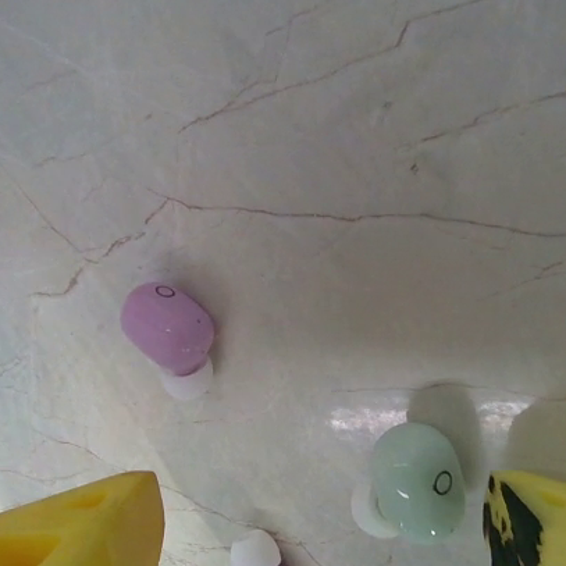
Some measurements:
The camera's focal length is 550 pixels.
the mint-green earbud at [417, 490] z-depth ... 3.8 inches
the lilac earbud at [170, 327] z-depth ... 4.5 inches
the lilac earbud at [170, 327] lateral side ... left
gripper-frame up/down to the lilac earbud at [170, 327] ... 0.6 inches up
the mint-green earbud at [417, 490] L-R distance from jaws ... 0.7 inches right
